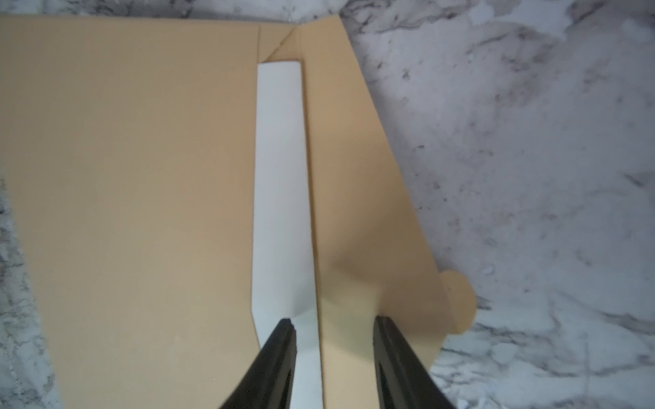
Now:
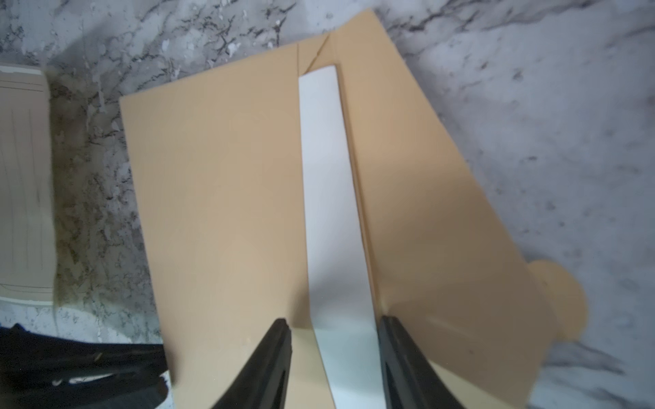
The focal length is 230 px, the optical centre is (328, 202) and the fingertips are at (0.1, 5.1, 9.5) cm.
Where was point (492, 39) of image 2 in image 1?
[384, 41]
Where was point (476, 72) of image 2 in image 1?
[373, 71]
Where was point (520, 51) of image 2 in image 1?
[406, 54]
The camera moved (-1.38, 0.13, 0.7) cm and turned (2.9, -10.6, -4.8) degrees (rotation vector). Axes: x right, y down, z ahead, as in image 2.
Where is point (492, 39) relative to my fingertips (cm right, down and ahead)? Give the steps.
In image 1: (384, 41)
Lens distortion: small
Corrected for the turn = (384, 41) rotated by (-2.9, 10.6, 4.8) degrees = (443, 55)
Shift in x = 443 - 492 = -49 px
Pixels from centre = 443 - 328 = 115 px
Depth = (focal length × move right - pixels from centre × move ahead) / shift = (230 × (-1.38) - 115 × 0.7) / (-49) = (-317.4 - 80.5) / (-49) = -397.9 / (-49) = 8.1 cm
Right of the camera ≈ 5.8 cm
Down from the camera ≈ -5.4 cm
Offset = (right, down, depth) - fingertips = (5.8, -5.4, 8.1) - (0.1, 5.1, 9.5) = (5.7, -10.5, -1.4) cm
If I closed now, would that point be between the fingertips? no
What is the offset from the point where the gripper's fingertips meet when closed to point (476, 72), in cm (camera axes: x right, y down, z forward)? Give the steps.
In image 1: (373, 71)
Lens distortion: small
Corrected for the turn = (373, 71) rotated by (-2.9, 10.6, 4.8) degrees = (428, 85)
Shift in x = 428 - 476 = -48 px
Pixels from centre = 428 - 328 = 100 px
Depth = (focal length × move right - pixels from centre × move ahead) / shift = (230 × (-1.38) - 100 × 0.7) / (-48) = (-317.4 - 70) / (-48) = -387.4 / (-48) = 8.1 cm
Right of the camera ≈ 5.2 cm
Down from the camera ≈ -4.3 cm
Offset = (right, down, depth) - fingertips = (5.2, -4.3, 8.1) - (0.1, 5.1, 9.5) = (5.1, -9.4, -1.4) cm
If I closed now, would that point be between the fingertips? no
